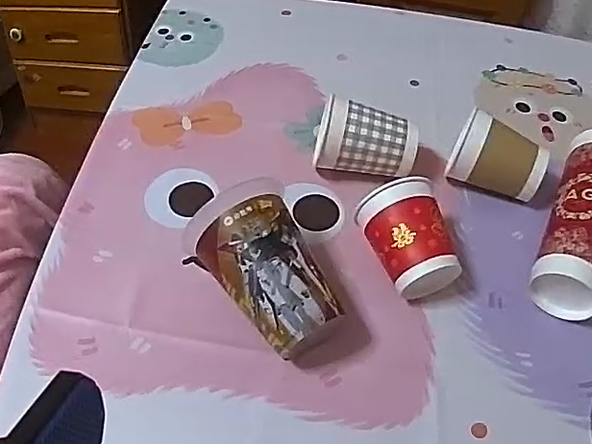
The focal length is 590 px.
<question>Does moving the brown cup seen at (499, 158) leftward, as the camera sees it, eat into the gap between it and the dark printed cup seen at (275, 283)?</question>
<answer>Yes</answer>
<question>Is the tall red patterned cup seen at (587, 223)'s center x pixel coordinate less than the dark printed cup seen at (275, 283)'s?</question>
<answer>No</answer>
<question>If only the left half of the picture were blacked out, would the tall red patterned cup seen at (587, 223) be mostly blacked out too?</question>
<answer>No</answer>
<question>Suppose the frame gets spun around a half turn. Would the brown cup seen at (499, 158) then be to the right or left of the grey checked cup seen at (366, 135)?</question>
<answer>Left</answer>
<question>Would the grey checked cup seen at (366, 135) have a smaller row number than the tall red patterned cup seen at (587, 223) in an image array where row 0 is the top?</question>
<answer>Yes</answer>
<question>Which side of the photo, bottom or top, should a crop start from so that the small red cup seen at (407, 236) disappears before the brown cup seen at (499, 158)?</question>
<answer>Bottom</answer>
